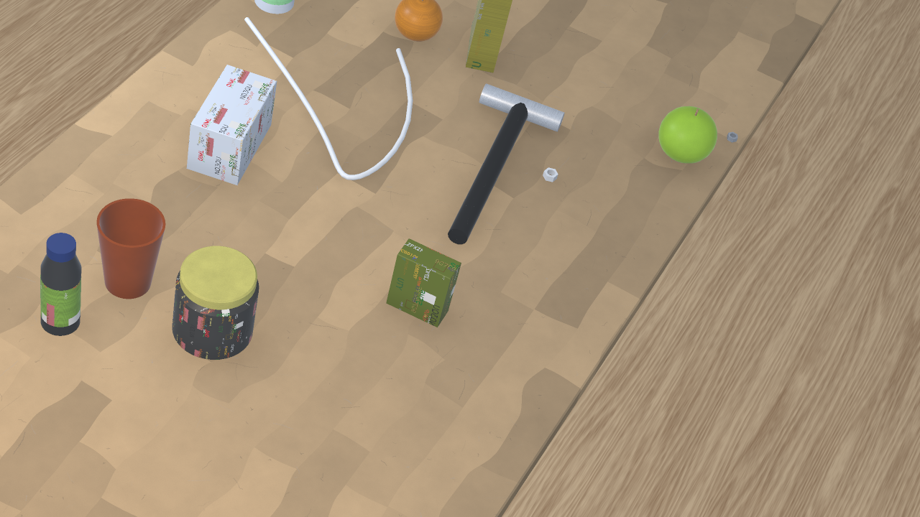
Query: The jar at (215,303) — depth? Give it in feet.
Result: 5.6
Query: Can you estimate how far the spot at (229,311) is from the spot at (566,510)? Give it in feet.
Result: 3.0
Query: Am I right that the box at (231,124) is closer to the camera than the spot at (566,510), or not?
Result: Yes
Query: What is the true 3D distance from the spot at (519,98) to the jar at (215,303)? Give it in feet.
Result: 2.0
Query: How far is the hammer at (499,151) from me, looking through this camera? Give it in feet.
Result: 6.8
